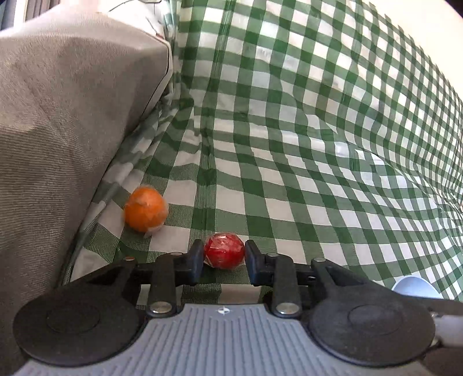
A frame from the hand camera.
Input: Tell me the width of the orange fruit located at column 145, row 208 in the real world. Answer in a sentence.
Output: From the image, the width of the orange fruit located at column 145, row 208 is estimated at 35 mm.
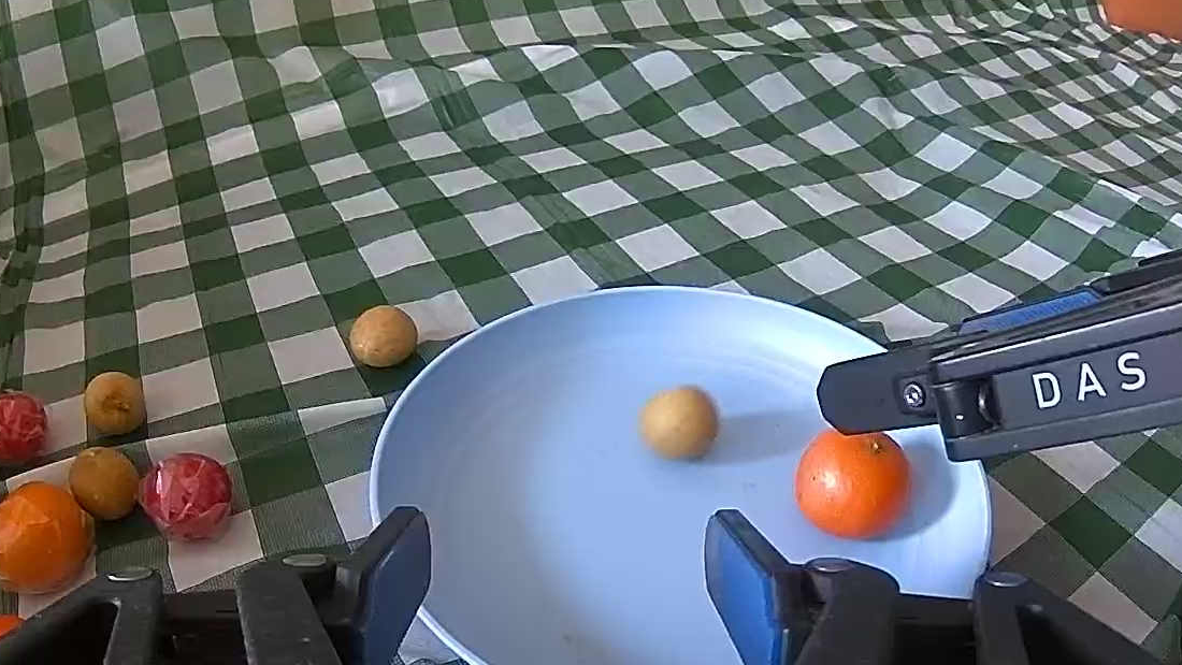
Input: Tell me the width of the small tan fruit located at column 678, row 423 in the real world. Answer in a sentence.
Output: From the image, the width of the small tan fruit located at column 678, row 423 is estimated at 28 mm.
